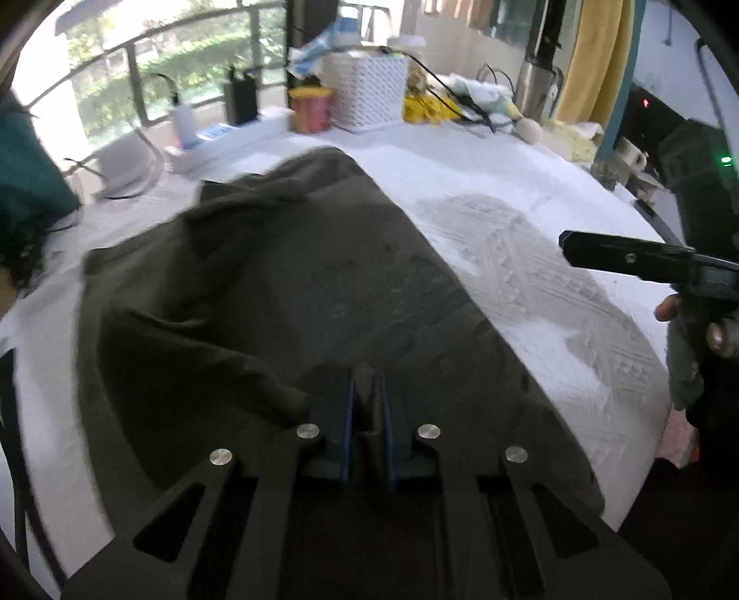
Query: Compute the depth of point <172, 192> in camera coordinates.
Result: Depth: 243 millimetres.
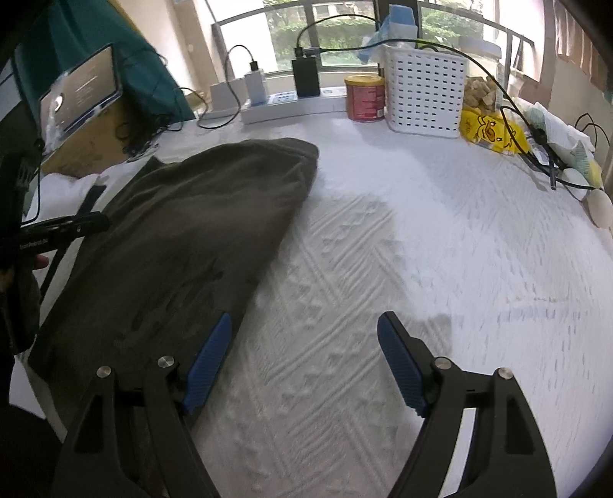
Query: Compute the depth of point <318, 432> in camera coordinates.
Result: Depth: 98 millimetres.
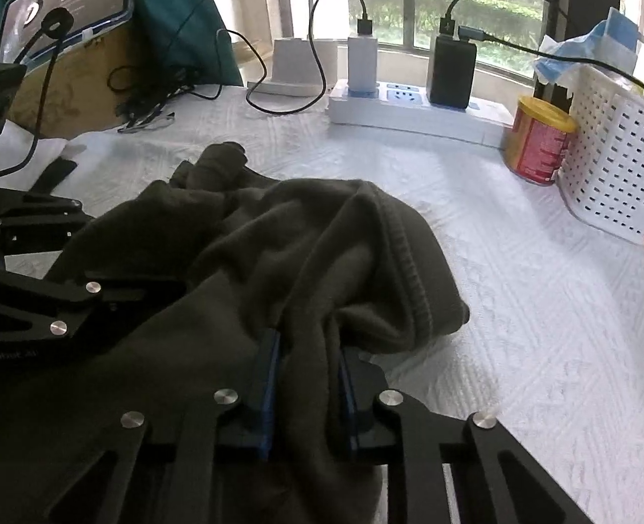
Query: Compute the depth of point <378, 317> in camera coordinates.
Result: Depth: 110 millimetres.
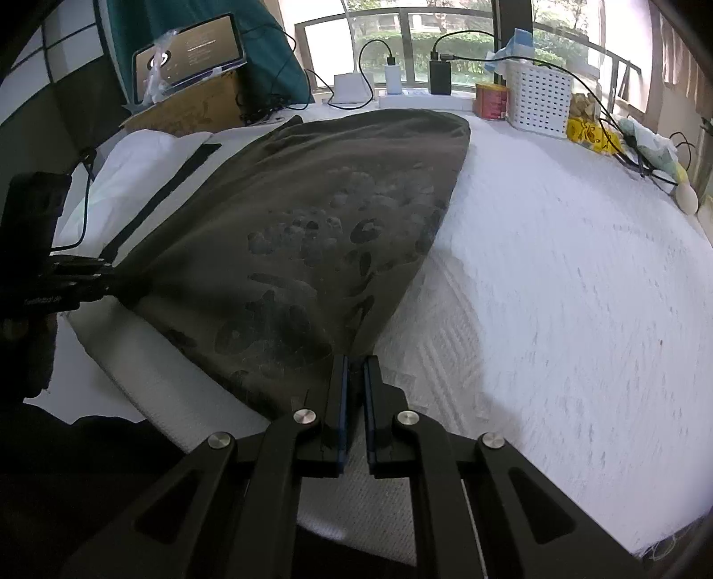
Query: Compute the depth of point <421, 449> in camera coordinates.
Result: Depth: 61 millimetres.
